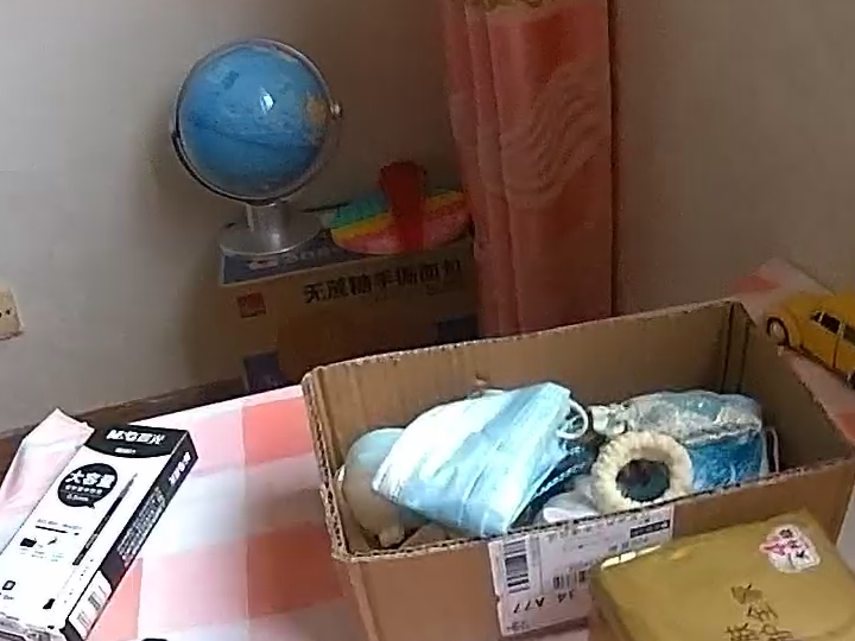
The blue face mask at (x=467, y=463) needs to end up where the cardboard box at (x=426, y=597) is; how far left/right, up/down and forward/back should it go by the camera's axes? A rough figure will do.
Left by 16 millimetres, then down by 53 millimetres, then forward by 3 millimetres

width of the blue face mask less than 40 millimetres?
No

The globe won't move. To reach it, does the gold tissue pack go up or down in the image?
Up

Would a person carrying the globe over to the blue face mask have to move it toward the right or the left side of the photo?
Right

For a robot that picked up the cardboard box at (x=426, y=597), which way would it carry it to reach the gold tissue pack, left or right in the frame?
Right

